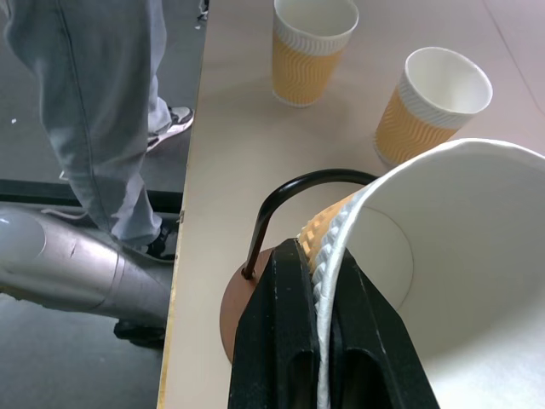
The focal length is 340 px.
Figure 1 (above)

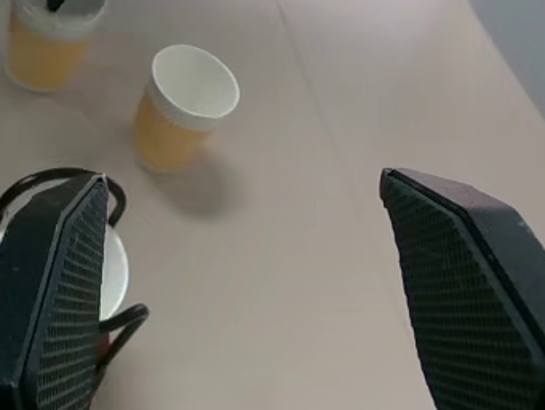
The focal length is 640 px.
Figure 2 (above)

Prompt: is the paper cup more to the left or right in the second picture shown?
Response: left

